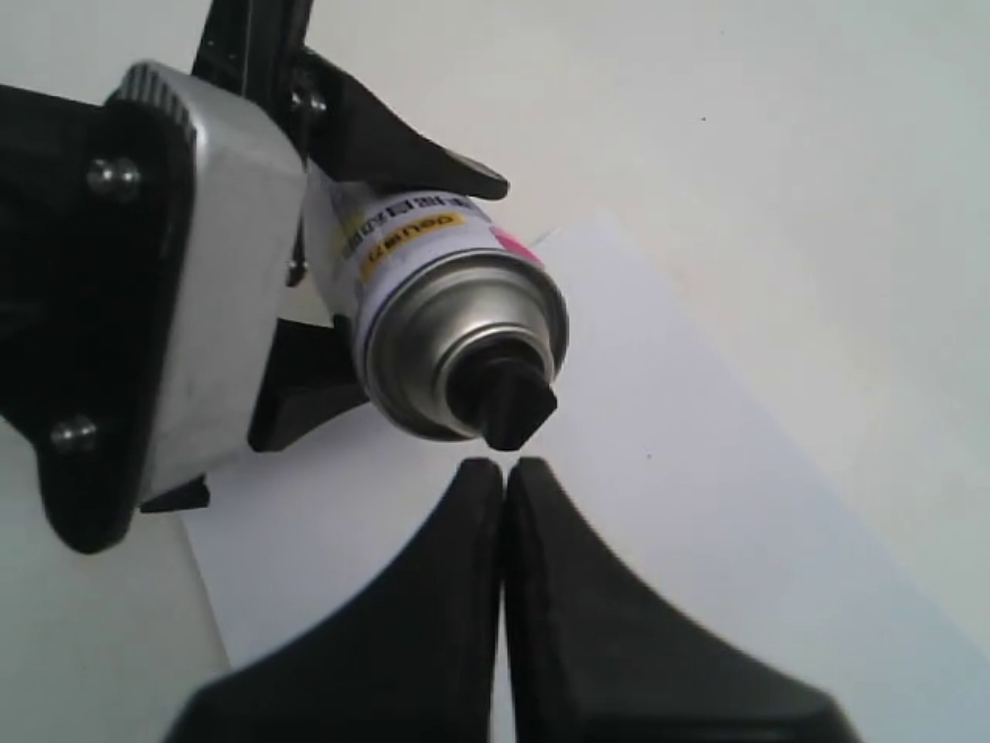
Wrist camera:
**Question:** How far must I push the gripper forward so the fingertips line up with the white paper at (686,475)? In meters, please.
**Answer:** 0.159 meters.

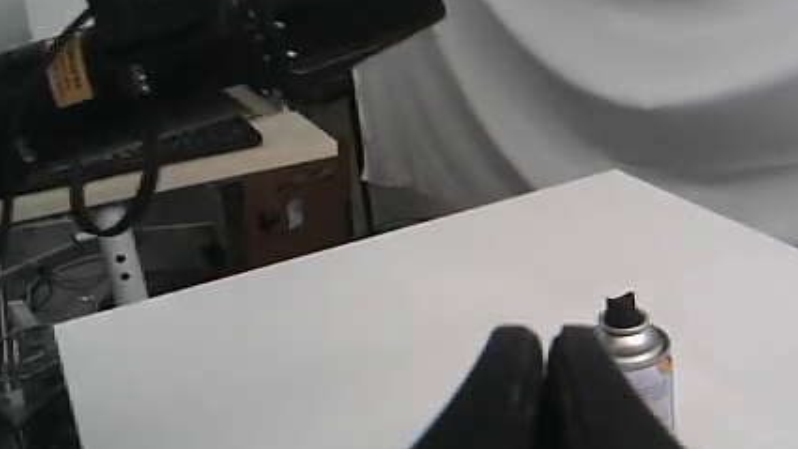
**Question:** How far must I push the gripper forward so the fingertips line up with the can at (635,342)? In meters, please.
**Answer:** 0.379 meters.

